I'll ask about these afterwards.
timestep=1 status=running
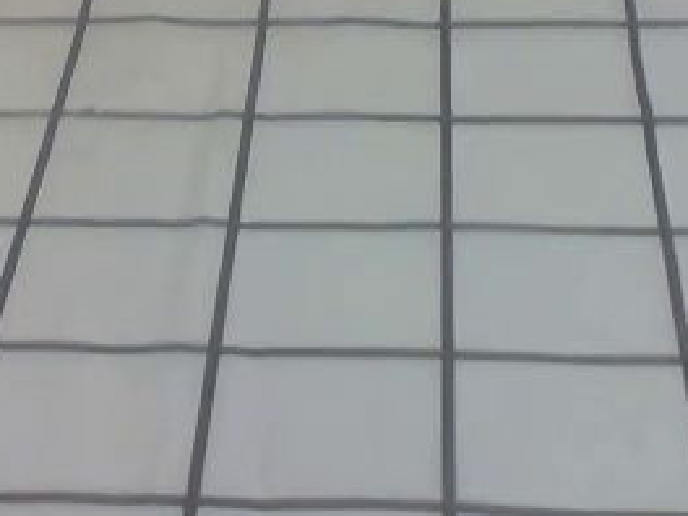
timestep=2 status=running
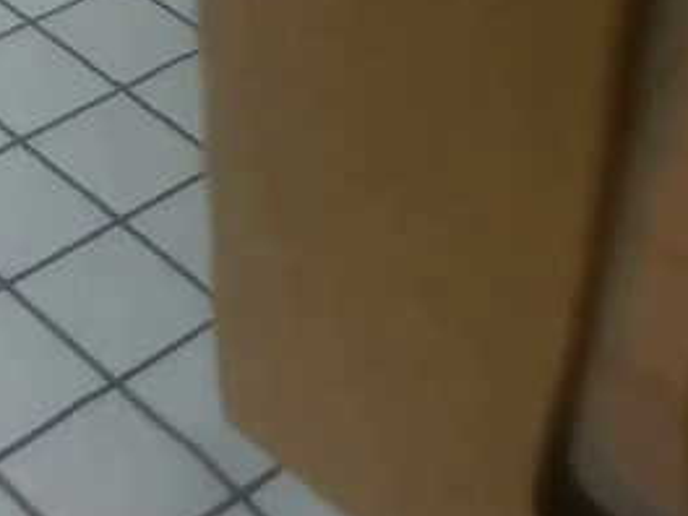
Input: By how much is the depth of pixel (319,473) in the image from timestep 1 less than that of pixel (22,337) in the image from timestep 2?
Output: 12.2 centimeters
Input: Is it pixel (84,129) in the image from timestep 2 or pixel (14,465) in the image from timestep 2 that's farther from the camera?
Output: pixel (84,129) in the image from timestep 2
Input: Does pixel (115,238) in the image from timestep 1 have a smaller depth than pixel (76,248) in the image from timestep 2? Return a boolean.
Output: true
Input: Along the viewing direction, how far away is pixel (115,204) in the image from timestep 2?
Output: about 45.8 centimeters
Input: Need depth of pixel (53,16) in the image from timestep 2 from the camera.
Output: about 52.8 centimeters
